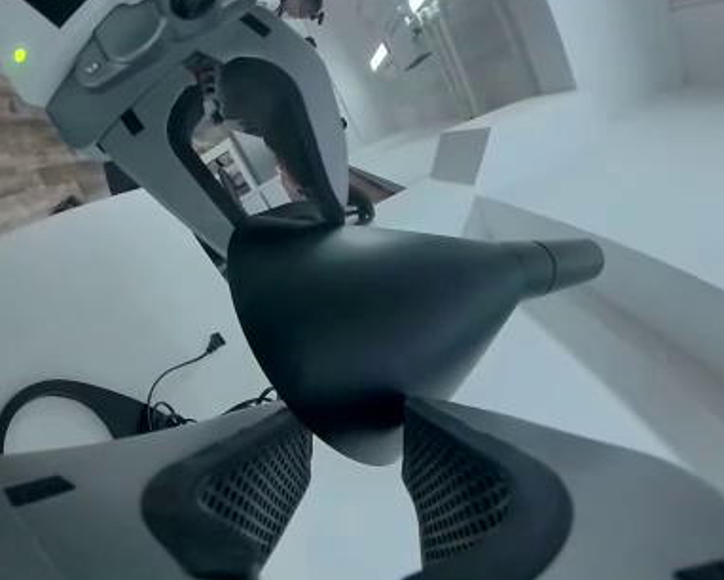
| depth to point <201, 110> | 4.5 in. |
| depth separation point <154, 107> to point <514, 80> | 81.2 in. |
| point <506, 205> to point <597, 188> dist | 9.7 in. |
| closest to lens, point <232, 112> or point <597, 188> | Point <232, 112>. |
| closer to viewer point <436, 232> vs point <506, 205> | Point <506, 205>. |
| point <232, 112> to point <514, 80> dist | 125.6 in. |
